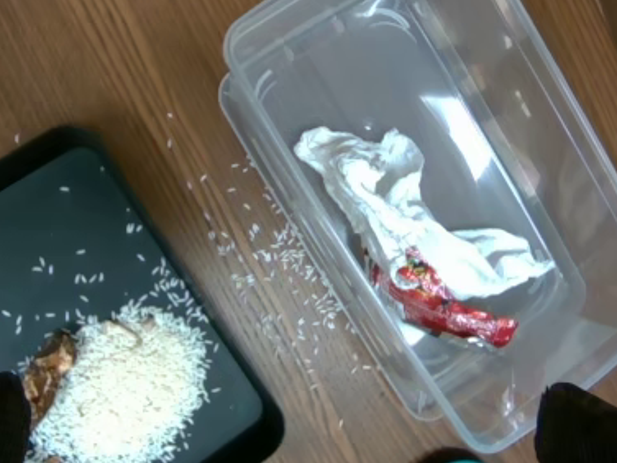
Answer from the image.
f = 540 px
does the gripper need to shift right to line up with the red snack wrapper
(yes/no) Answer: yes
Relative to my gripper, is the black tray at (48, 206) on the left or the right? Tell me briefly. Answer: Left!
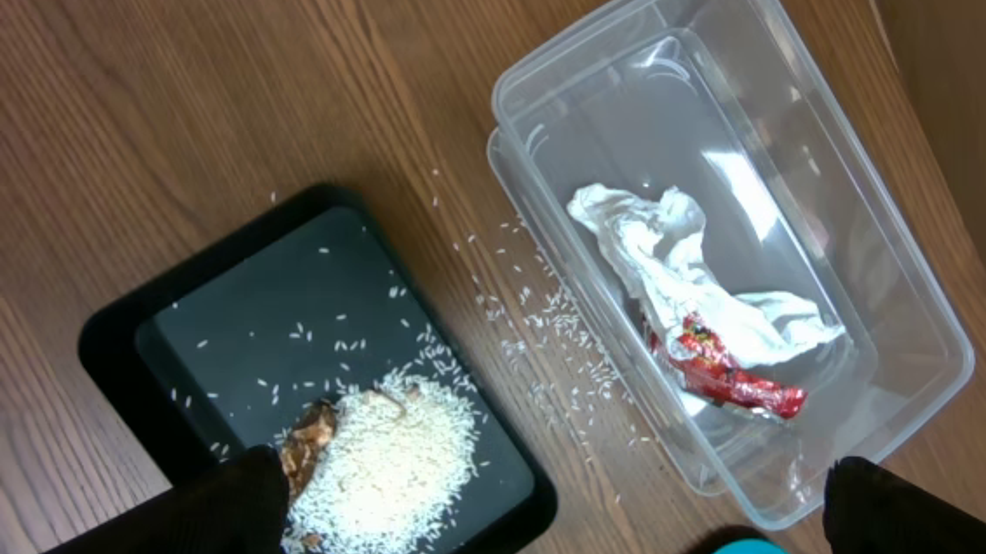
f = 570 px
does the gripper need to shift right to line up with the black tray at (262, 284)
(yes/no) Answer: no
